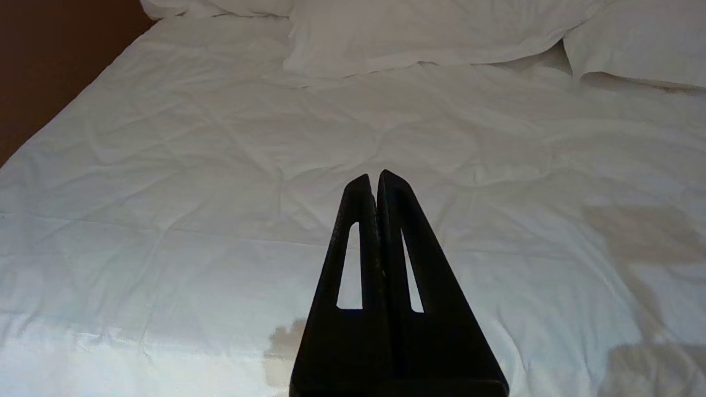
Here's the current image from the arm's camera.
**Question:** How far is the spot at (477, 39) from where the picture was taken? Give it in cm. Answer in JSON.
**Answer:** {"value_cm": 88.5}

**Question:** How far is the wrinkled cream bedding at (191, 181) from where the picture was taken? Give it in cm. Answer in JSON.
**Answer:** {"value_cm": 63.7}

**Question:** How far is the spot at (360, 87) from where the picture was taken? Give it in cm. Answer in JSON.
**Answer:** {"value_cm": 85.0}

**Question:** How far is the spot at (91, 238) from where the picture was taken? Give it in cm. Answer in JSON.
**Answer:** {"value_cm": 55.4}

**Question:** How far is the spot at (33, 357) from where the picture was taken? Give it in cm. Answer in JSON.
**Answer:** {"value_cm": 50.1}

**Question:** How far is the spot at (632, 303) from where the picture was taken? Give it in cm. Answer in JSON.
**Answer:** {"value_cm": 48.7}

